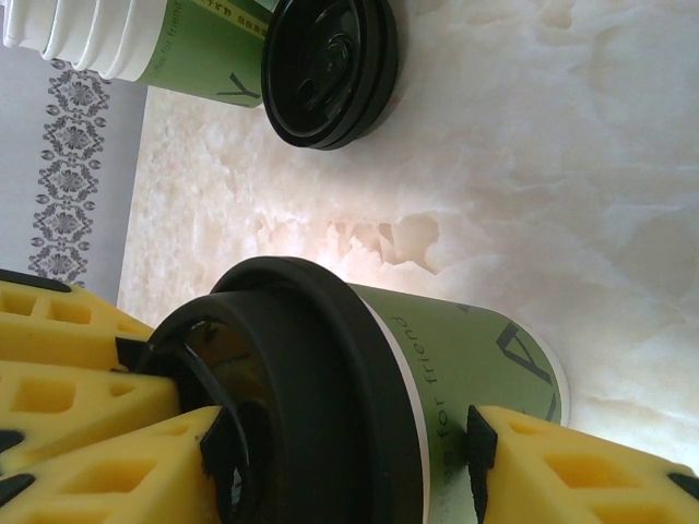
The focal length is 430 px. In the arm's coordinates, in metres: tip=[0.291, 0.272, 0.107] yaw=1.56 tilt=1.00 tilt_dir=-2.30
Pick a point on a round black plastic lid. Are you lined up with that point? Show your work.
Round black plastic lid: at (331, 51)
Where the gripper would land if lowered straight down: (352, 428)
Offset right in the image ≈ -0.097 m
Offset up in the image ≈ 0.171 m
Image right, in the arm's axes = (cos(yaw), sin(yaw)) = (cos(1.56), sin(1.56)) = (0.011, 1.000)
Image up, in the arm's axes = (-sin(yaw), cos(yaw)) = (-1.000, 0.011)
Move = offset right × image right + offset up × image up = -0.097 × (0.011, 1.000) + 0.171 × (-1.000, 0.011) = (-0.172, -0.095) m
Target = tip + move = (0.291, 0.272) + (-0.172, -0.095) = (0.119, 0.177) m
Length of the move = √((-0.172)² + (-0.095)²) = 0.196 m
Lined up (within 0.02 m)? 0.196 ≥ 0.02, so no
